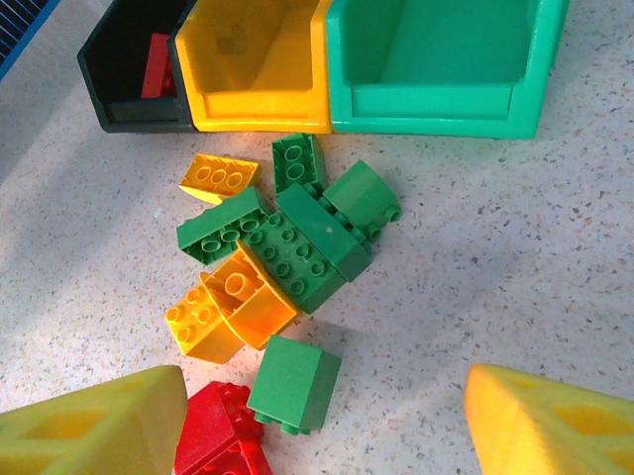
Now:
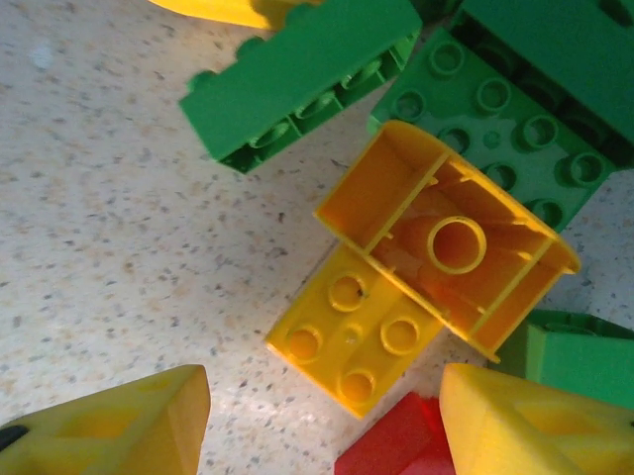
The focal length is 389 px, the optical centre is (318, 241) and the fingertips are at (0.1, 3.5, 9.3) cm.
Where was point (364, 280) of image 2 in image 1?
[199, 293]
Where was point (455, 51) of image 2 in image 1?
[277, 217]
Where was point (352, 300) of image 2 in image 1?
[192, 299]
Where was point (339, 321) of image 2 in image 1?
[186, 307]
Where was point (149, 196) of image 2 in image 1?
[169, 271]
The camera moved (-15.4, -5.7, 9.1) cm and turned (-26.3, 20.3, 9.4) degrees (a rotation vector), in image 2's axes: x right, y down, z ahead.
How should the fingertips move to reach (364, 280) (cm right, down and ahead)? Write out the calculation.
In image 1: (199, 293)
Lens distortion: small
Corrected for the turn = (199, 293) rotated by (26.3, -20.3, -9.4) degrees = (8, 138)
Parallax in x = 8 − 364 = -356 px
Pixels from centre = 8 − 318 = -310 px
Depth = (focal length × move right − pixels from centre × move ahead) / parallax = (389 × (-15.4) − (-310) × 9.1) / (-356) = (-5990.6 − (-2821)) / (-356) = -3169.6 / (-356) = 8.9 cm
Right of the camera = (x − centre x) × depth / focal length = (364 − 318) × 8.9 / 389 = 1.1 cm
Down from the camera = (y − centre y) × depth / focal length = (280 − 241) × 8.9 / 389 = 0.9 cm
Offset = (right, down, depth) − fingertips = (1.1, 0.9, 8.9) − (0.1, 3.5, 9.3) = (1.0, -2.6, -0.4) cm
Is that point where the fingertips would close? no
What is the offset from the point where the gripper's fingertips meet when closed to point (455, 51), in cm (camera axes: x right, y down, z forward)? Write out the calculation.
In image 1: (277, 217)
Lens distortion: small
Corrected for the turn = (277, 217) rotated by (26.3, -20.3, -9.4) degrees = (82, 24)
Parallax in x = 82 − 455 = -373 px
Pixels from centre = 82 − 318 = -236 px
Depth = (focal length × move right − pixels from centre × move ahead) / parallax = (389 × (-15.4) − (-236) × 9.1) / (-373) = (-5990.6 − (-2147.6)) / (-373) = -3843 / (-373) = 10.3 cm
Right of the camera = (x − centre x) × depth / focal length = (455 − 318) × 10.3 / 389 = 3.6 cm
Down from the camera = (y − centre y) × depth / focal length = (51 − 241) × 10.3 / 389 = -5.0 cm
Offset = (right, down, depth) − fingertips = (3.6, -5.0, 10.3) − (0.1, 3.5, 9.3) = (3.5, -8.5, 1.0) cm
Is that point where the fingertips would close? no
